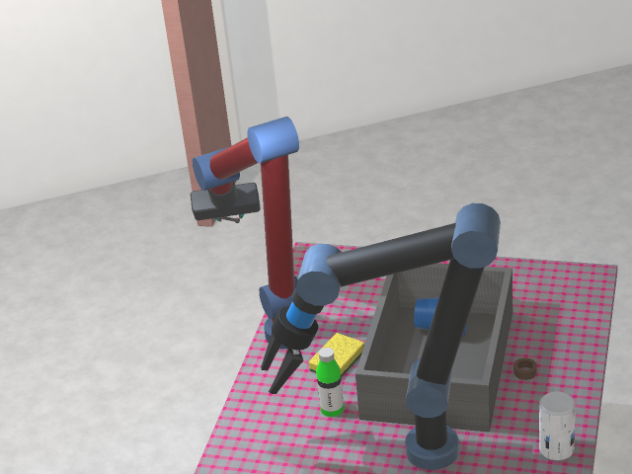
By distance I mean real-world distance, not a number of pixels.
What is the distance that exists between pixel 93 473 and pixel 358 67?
1929mm

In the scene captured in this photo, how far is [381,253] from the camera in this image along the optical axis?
8.098 ft

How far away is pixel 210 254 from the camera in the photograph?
4639mm

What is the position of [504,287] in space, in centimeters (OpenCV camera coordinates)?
(39.1, 10.6, 294.3)

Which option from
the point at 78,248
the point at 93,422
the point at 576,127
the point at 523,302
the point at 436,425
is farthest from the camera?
the point at 576,127

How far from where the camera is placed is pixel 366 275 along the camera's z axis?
2491 millimetres

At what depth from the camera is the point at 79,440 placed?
12.955 feet

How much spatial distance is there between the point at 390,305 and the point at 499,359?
0.912 feet

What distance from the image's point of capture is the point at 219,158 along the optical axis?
9.438ft

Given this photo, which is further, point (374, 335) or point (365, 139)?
point (365, 139)

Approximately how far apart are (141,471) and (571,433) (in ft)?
5.029

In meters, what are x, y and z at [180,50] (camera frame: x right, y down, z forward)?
(-0.421, -0.577, 4.392)

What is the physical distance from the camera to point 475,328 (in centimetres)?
302.7

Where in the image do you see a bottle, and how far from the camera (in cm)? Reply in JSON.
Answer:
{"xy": [329, 383], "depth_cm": 279.0}

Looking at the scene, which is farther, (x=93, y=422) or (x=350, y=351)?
(x=93, y=422)

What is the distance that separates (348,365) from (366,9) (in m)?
2.297

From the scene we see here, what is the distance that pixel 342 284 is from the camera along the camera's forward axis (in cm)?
252.2

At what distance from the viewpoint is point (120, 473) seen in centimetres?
382.7
